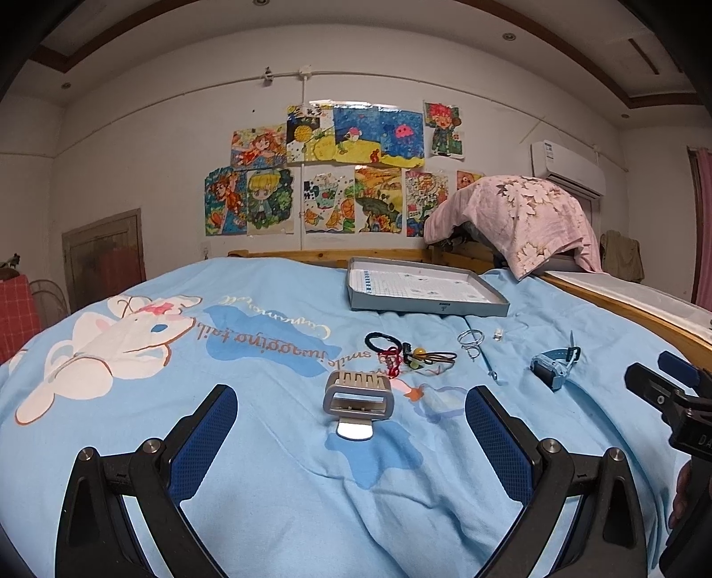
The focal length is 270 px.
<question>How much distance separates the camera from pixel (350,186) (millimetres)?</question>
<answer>The depth is 1335 mm.</answer>
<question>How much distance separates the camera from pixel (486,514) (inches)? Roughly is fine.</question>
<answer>Its depth is about 5 in.</answer>
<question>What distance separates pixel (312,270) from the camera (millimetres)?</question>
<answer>Depth: 636 mm.</answer>
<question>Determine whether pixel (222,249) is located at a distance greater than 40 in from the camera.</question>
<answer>Yes.</answer>
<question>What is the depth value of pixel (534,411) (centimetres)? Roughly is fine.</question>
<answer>Roughly 24 cm.</answer>
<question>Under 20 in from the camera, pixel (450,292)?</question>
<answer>No.</answer>
